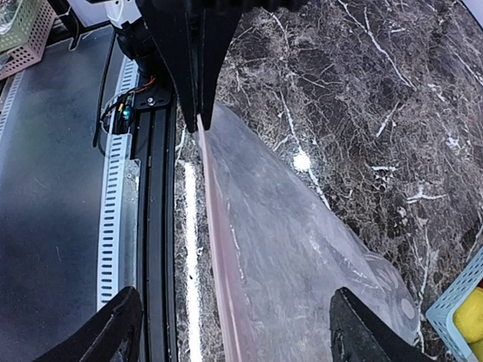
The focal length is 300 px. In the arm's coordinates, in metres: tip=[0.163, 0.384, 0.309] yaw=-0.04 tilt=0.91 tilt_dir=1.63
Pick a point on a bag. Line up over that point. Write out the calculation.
Bag: pixel (312, 257)
Going straight down, the gripper lands at: (267, 294)
Error right in the picture ≈ 0.060 m
Error up in the picture ≈ 0.045 m
Picture right, in the arm's axes = (cos(yaw), sin(yaw)) = (cos(-0.04), sin(-0.04)) = (0.999, -0.040)
Picture up, in the arm's axes = (-sin(yaw), cos(yaw)) = (0.040, 0.999)
Move = error right × picture right + error up × picture up = 0.060 × (0.999, -0.040) + 0.045 × (0.040, 0.999) = (0.062, 0.043) m
New position = tip + move = (0.163, 0.384) + (0.062, 0.043) = (0.225, 0.427) m
Distance to move = √(0.062² + 0.043²) = 0.075 m
Lined up before the move (within 0.02 m)? 0.075 ≥ 0.02, so no
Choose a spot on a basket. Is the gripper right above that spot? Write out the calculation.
Basket: pixel (474, 289)
Going straight down, the gripper lands at: (267, 294)
Error right in the picture ≈ 0.264 m
Error up in the picture ≈ -0.030 m
Picture right, in the arm's axes = (cos(yaw), sin(yaw)) = (cos(-0.04), sin(-0.04)) = (0.999, -0.040)
Picture up, in the arm's axes = (-sin(yaw), cos(yaw)) = (0.040, 0.999)
Move = error right × picture right + error up × picture up = 0.264 × (0.999, -0.040) + (-0.030) × (0.040, 0.999) = (0.263, -0.041) m
New position = tip + move = (0.163, 0.384) + (0.263, -0.041) = (0.426, 0.343) m
Distance to move = √(0.263² + (-0.041)²) = 0.266 m
Lined up (within 0.02 m)? 0.266 ≥ 0.02, so no
